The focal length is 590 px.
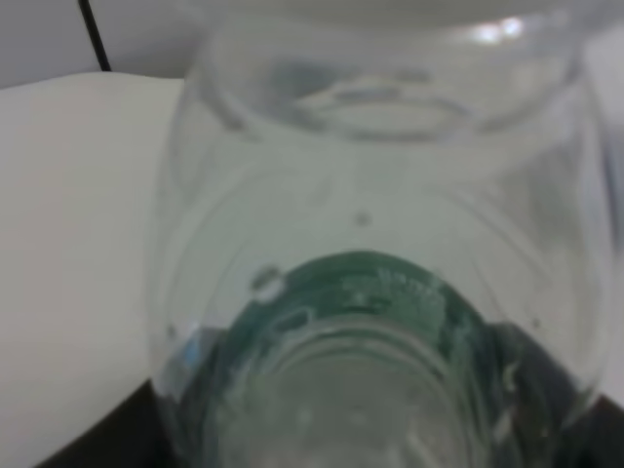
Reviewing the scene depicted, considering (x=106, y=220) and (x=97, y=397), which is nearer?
(x=97, y=397)

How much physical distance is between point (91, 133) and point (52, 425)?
0.11 m

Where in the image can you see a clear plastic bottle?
(380, 244)

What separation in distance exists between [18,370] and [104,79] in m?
0.13

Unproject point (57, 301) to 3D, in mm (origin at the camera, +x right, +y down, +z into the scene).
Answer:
(-67, 17, 153)

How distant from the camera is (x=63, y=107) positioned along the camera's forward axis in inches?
8.61

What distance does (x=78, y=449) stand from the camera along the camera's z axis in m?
0.08

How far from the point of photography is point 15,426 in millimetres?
129

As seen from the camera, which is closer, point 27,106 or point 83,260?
point 83,260

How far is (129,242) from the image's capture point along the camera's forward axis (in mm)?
171

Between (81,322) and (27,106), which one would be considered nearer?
(81,322)

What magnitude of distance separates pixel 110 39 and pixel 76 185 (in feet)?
0.33

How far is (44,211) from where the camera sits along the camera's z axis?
178 mm

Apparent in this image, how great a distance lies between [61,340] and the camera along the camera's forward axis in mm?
145

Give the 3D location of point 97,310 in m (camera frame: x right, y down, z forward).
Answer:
(-0.056, 0.019, 0.152)

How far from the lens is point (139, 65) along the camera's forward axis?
266mm

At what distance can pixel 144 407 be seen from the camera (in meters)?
0.09

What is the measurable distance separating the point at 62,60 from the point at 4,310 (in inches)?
5.54
